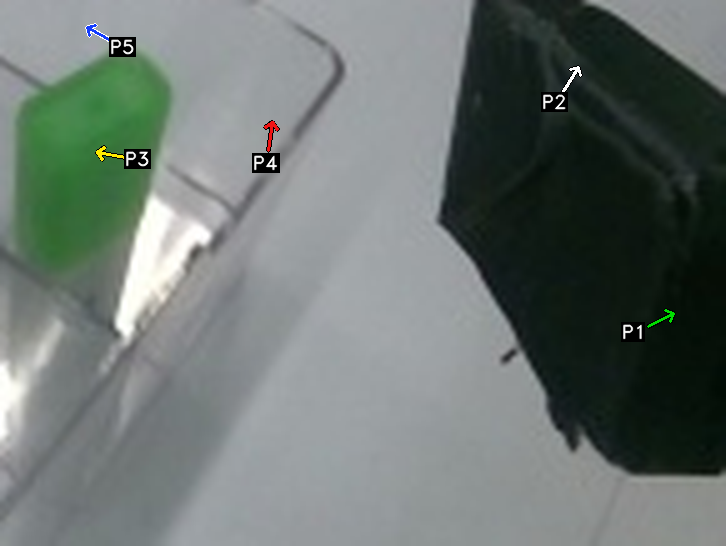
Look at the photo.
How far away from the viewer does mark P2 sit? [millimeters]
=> Depth: 100 millimetres.
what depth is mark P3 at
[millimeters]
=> About 219 millimetres.
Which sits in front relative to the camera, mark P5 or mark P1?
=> Mark P1, I think.
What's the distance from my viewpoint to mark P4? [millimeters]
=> I'd say 240 millimetres.
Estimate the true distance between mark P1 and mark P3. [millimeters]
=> I get 152 millimetres.
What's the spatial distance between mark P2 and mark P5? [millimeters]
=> Looks like 159 millimetres.
